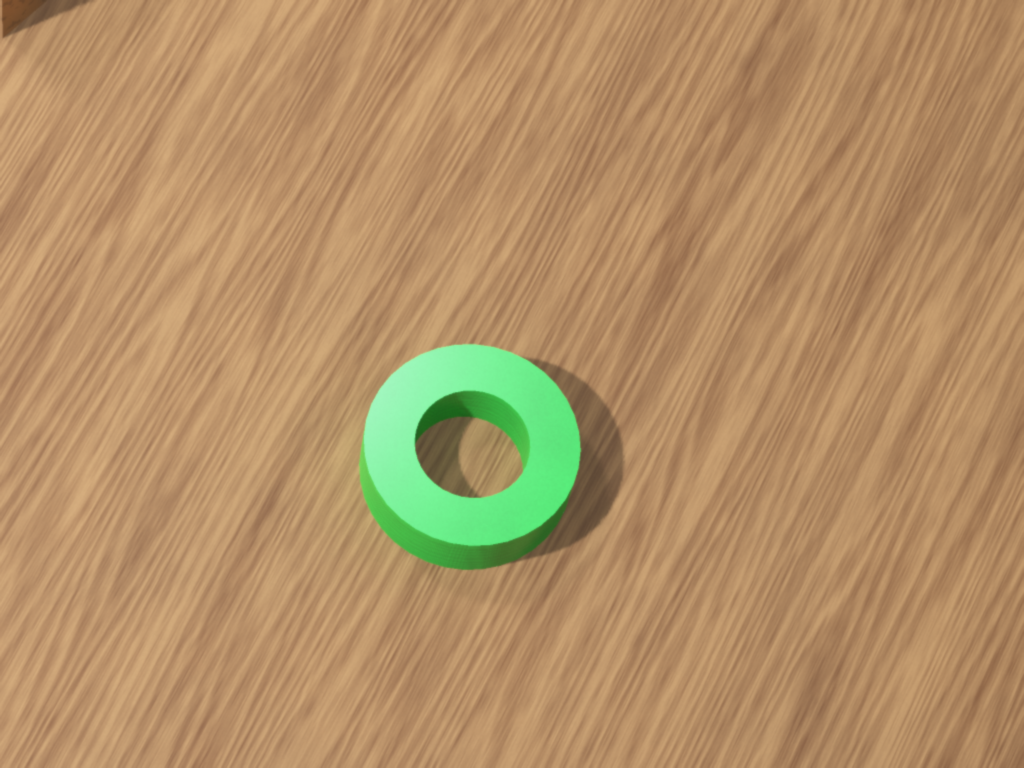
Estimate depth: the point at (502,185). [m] 1.189 metres
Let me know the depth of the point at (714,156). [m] 1.200 metres
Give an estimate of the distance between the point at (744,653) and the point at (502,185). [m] 0.155 metres
